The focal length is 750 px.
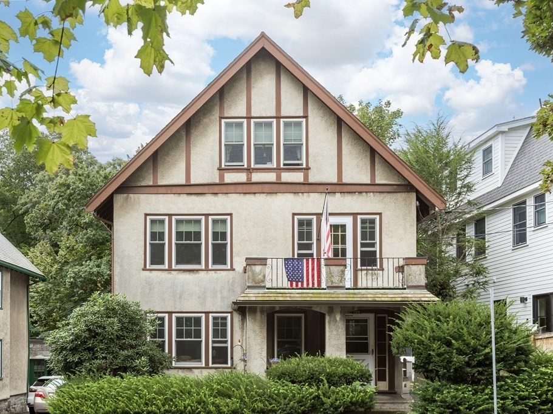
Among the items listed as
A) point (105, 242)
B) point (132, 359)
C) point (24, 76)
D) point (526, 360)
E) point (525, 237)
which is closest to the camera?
point (24, 76)

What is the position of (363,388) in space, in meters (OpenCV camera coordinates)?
(2.09, 4.38, 18.12)

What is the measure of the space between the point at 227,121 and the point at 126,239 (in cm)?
525

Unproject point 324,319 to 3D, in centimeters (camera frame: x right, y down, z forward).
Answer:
(163, 381, 2553)

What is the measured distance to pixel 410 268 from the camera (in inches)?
919

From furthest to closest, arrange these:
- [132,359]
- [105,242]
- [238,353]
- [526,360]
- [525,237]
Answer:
[105,242] > [525,237] > [238,353] > [132,359] > [526,360]

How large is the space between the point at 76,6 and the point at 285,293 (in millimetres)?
18699

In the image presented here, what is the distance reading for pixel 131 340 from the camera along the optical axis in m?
21.0

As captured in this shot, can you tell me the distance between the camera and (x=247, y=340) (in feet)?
75.9

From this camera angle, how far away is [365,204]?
25.1 metres

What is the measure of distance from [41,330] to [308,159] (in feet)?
69.6

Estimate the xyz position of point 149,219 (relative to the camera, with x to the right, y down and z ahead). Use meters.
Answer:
(-4.31, 0.43, 25.36)

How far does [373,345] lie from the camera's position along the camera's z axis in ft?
82.9

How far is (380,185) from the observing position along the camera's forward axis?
986 inches

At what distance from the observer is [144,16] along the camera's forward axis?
4487 mm

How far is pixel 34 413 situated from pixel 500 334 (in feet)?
66.7

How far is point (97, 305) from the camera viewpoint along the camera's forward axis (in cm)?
2116

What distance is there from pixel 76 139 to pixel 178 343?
20.1m

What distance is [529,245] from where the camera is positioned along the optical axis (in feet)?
96.9

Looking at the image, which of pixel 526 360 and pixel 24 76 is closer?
pixel 24 76

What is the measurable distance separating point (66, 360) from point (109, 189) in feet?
21.1

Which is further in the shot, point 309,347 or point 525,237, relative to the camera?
point 525,237

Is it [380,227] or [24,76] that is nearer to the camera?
[24,76]
